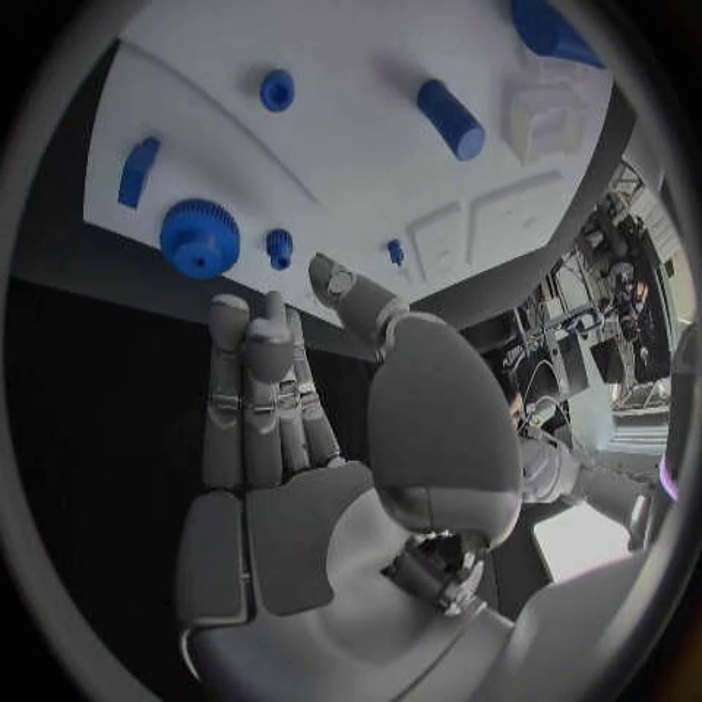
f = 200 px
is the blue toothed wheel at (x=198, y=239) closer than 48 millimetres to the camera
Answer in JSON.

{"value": false}

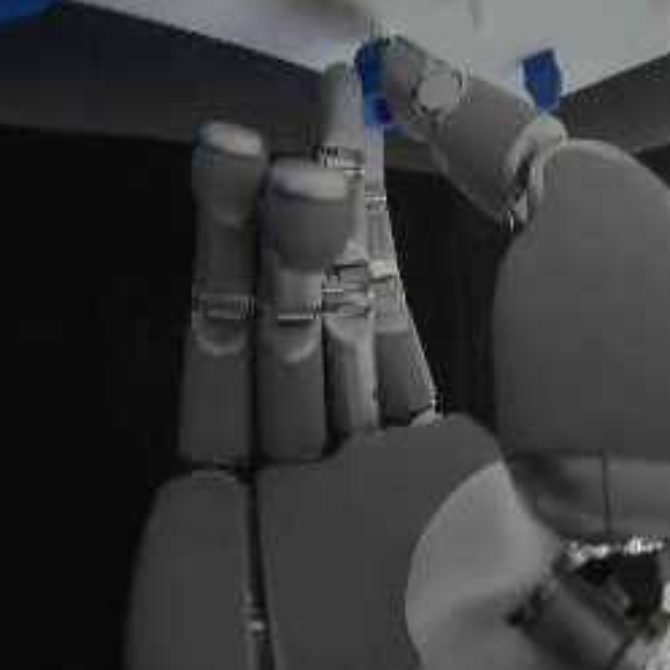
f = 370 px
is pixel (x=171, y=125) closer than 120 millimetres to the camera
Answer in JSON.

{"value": false}

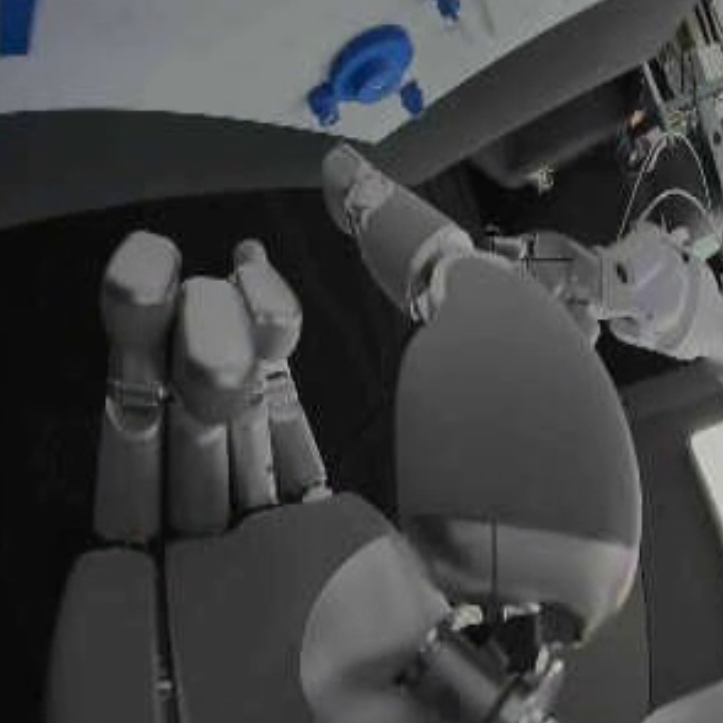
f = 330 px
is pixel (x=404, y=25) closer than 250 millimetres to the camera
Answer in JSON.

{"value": true}

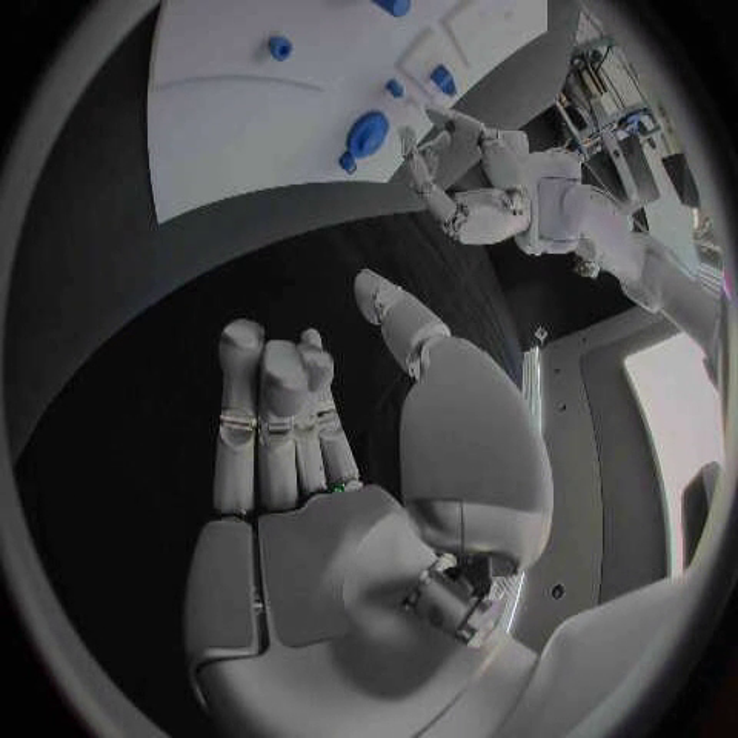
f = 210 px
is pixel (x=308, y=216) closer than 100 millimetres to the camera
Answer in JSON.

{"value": false}

